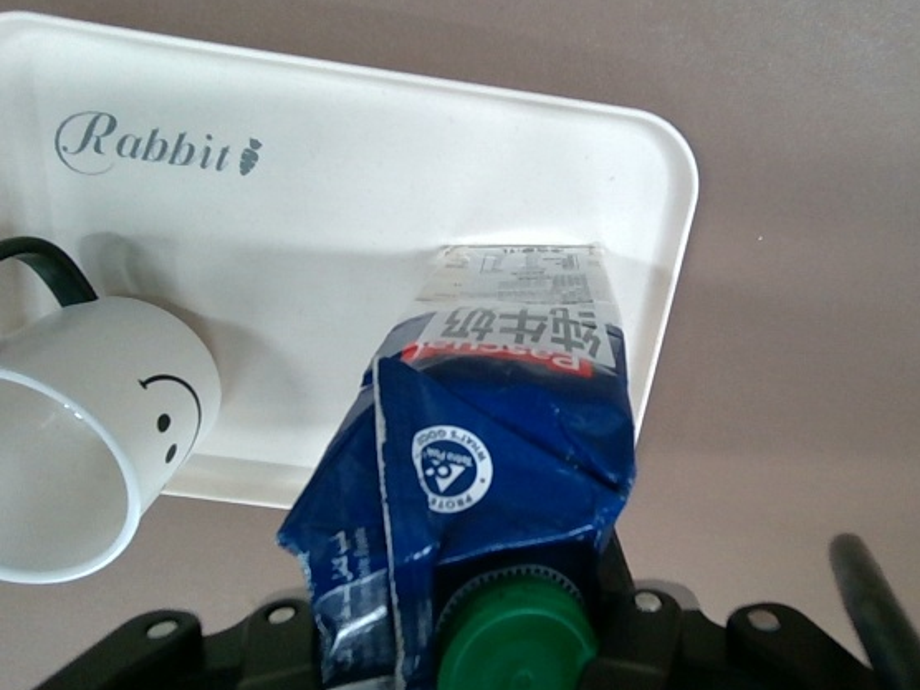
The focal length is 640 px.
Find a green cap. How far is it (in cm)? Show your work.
Location: (517, 646)
Edges: (440, 642), (594, 642)
Size in the image = 594 - 440 = 154 px
Physical size ≈ 2.7 cm
Distance from the camera = focal length * physical size / size in the image = 640 * 2.7 / 154 = 11.2 cm
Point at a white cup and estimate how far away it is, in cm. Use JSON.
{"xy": [108, 381], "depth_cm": 23.4}
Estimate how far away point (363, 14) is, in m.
0.26
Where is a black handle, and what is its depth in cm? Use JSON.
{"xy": [45, 257], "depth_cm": 25.6}
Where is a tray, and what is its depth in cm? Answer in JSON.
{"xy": [277, 199], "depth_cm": 27.9}
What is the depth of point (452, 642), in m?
0.11
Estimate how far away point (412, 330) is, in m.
0.16
